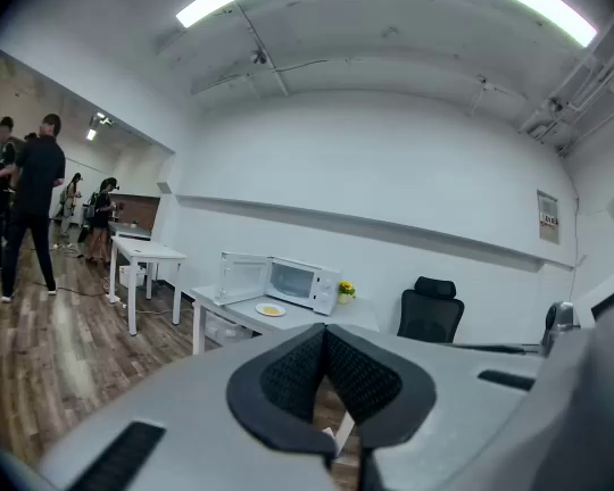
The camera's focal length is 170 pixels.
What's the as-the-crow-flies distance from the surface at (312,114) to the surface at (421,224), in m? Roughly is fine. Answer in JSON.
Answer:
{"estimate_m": 1.7}
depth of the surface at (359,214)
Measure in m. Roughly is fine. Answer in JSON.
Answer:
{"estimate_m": 1.5}
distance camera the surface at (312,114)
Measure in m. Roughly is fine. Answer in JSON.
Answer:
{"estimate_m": 1.8}
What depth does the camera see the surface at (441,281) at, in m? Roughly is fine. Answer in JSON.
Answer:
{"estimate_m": 1.2}
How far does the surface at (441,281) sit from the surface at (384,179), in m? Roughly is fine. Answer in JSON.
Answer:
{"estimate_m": 1.1}
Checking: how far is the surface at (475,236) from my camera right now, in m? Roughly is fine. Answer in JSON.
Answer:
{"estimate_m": 1.1}
